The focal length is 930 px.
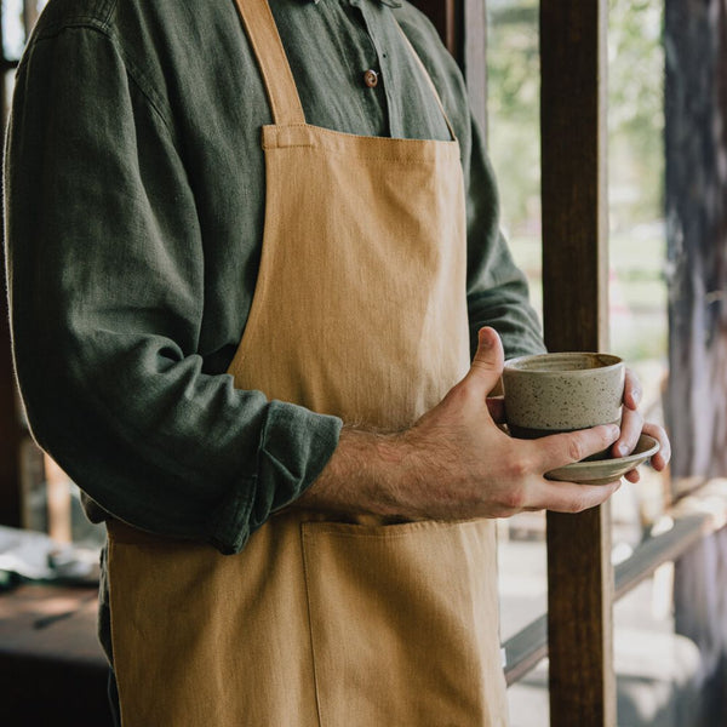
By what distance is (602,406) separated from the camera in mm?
975

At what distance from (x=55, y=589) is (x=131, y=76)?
6.71 feet

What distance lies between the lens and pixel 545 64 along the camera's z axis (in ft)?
4.48

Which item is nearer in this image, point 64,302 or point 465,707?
point 64,302

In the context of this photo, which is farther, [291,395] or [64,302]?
[291,395]

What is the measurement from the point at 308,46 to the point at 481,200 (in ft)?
1.37

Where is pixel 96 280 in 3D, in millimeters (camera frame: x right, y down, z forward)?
(-250, -78, 871)

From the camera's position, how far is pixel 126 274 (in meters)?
0.88

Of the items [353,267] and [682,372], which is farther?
[682,372]

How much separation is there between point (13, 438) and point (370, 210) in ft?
9.62

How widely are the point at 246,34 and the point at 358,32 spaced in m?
0.18

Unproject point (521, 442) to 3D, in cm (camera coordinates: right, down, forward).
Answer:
(16, 8, 94)

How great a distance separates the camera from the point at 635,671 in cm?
276

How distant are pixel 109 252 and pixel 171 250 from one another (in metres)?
0.08

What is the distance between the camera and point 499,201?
1386mm

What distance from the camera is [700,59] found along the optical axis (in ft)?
9.93

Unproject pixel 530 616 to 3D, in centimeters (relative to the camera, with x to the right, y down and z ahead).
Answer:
(32, 49, 179)

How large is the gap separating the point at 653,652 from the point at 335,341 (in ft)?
7.44

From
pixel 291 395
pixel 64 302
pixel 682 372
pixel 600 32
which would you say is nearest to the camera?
pixel 64 302

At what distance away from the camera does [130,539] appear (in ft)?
3.31

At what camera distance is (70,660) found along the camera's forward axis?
6.93 feet

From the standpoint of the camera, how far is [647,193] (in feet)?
13.8

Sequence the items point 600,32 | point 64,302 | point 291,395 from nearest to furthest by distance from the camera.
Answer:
point 64,302
point 291,395
point 600,32
